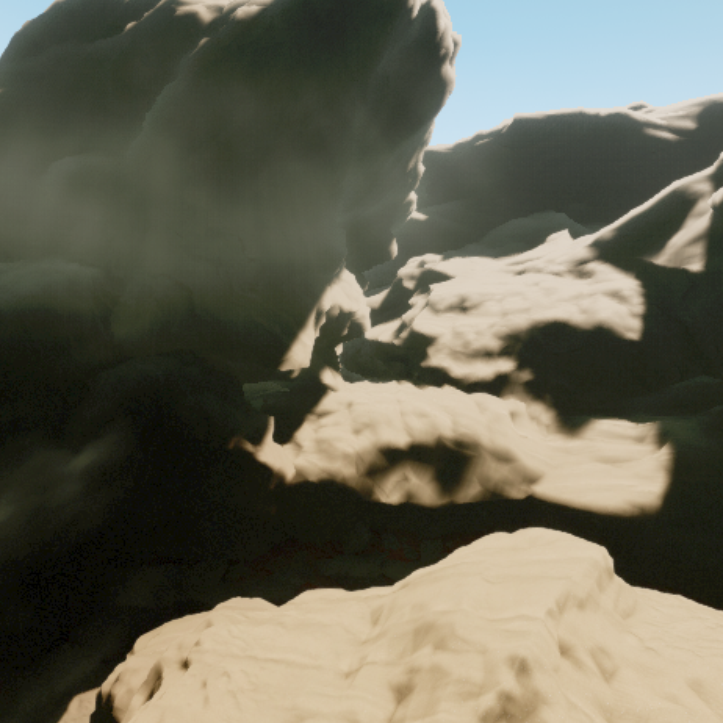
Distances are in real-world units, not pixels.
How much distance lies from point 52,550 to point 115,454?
386cm

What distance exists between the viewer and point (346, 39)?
26759 mm

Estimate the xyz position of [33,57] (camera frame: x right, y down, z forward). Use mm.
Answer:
(-25300, -23523, 34331)

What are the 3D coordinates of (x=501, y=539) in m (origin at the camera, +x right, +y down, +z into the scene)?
(3.34, 4.28, 13.15)

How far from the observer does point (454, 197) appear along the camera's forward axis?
6320 cm

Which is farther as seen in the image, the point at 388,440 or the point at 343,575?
the point at 388,440

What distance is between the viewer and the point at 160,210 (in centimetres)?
2684

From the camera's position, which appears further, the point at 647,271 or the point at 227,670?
the point at 647,271

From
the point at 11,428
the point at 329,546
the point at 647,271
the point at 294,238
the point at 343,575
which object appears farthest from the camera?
the point at 647,271

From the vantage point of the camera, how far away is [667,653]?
9.92m

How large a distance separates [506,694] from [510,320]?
1049 inches

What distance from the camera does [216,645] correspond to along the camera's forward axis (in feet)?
38.1

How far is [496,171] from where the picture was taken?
58.8m

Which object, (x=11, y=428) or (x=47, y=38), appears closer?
(x=11, y=428)

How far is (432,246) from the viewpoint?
5498 cm

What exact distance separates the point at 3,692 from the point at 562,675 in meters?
18.4

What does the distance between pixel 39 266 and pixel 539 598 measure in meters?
27.7

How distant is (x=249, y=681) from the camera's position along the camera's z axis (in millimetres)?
10653

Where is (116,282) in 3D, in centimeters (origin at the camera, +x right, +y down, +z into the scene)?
(-1401, -454, 2693)

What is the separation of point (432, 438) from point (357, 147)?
1890 cm

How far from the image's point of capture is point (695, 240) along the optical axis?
106 feet

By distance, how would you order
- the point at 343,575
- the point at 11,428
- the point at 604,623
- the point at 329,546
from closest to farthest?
the point at 604,623, the point at 11,428, the point at 343,575, the point at 329,546

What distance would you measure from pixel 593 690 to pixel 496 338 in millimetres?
24399
